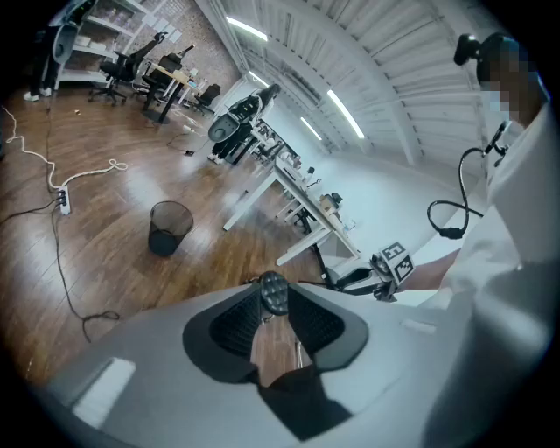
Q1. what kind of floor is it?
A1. brown wood-look flooring

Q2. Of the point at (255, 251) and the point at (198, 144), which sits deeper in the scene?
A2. point at (198, 144)

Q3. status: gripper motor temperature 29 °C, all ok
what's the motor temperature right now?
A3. 29 °c

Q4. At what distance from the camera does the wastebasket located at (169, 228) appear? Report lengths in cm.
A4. 70.9

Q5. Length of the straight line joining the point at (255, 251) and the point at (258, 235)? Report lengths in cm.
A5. 24.6

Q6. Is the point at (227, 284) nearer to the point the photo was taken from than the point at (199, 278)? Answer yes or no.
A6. no

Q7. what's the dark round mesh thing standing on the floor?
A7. it's a mesh wastebasket.

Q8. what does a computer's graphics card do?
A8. it handles the work of drawing images and video for the screen.

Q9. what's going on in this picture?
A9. it's a fisheye view from a gripper in a bright workshop-style office, with a mesh bin on the floor, desks and chairs, and a few people around.

